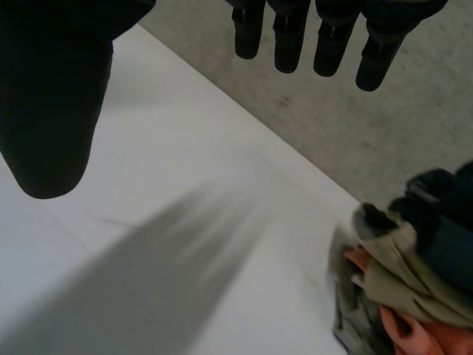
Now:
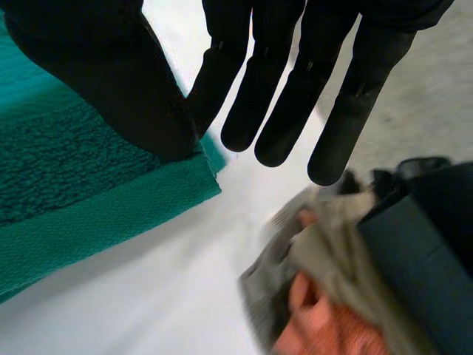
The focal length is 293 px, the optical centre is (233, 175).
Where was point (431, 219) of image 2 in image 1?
[465, 228]
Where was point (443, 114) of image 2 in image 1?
[407, 127]
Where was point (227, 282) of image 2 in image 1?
[327, 341]
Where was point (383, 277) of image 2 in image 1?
[453, 286]
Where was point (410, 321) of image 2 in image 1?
out of view
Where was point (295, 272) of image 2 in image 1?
[376, 308]
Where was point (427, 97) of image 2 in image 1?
[389, 118]
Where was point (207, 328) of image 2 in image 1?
out of view
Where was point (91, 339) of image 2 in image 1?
out of view
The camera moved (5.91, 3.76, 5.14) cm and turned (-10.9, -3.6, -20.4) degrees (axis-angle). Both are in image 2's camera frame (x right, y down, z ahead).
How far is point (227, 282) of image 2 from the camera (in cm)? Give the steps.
Same point in image 1: (327, 341)
Lens distortion: small
Corrected for the turn = (327, 341) rotated by (10.9, 3.6, 20.4) degrees = (288, 300)
Shift in x = 288 - 227 = 61 px
Pixels from centre = 288 - 233 = 55 px
Depth = (focal length * move right - pixels from centre * move ahead) / shift = (293 * 5.91 - 55 * 5.14) / 61 = (1731.63 - 282.7) / 61 = 1448.93 / 61 = 23.8 cm
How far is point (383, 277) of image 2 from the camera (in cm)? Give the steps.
Same point in image 1: (453, 286)
Lens distortion: small
Corrected for the turn = (453, 286) rotated by (10.9, 3.6, 20.4) degrees = (422, 299)
Shift in x = 422 - 383 = 39 px
Pixels from centre = 422 - 233 = 189 px
Depth = (focal length * move right - pixels from centre * move ahead) / shift = (293 * 5.91 - 189 * 5.14) / 39 = (1731.63 - 971.46) / 39 = 760.17 / 39 = 19.5 cm
